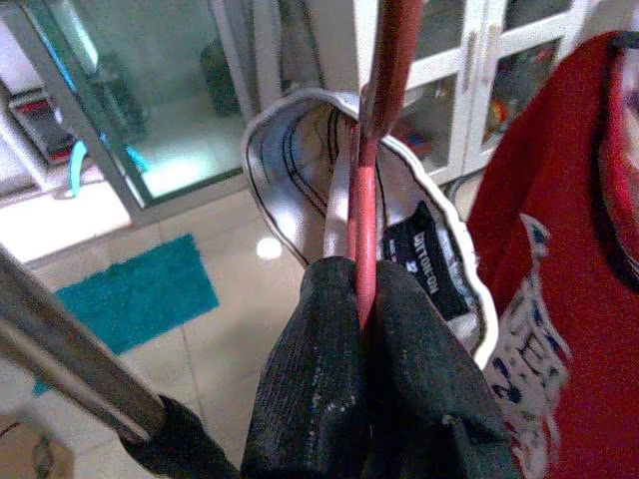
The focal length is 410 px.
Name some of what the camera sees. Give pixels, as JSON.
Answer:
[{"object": "red hanger", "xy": [365, 220]}]

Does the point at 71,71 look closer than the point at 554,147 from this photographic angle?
No

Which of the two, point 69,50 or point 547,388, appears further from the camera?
point 69,50

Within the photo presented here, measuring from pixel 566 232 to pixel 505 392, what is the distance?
186mm

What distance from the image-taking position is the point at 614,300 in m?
0.25

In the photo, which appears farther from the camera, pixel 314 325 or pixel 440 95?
pixel 440 95

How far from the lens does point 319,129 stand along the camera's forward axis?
5.70 inches

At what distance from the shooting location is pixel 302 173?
0.16 meters

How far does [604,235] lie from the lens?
256 mm

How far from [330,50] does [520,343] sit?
2.789 ft

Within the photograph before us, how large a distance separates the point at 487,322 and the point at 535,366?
281 millimetres

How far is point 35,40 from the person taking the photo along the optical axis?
0.93m

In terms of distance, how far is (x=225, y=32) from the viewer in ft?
3.54

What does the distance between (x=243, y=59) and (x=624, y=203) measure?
3.640 feet

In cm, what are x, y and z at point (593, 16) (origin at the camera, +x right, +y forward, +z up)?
(68.1, 101.3, 56.0)

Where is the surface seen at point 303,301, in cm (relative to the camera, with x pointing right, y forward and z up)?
(-0.4, 7.6, -1.2)

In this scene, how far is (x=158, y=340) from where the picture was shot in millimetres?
1045

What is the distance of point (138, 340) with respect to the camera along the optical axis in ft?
3.46
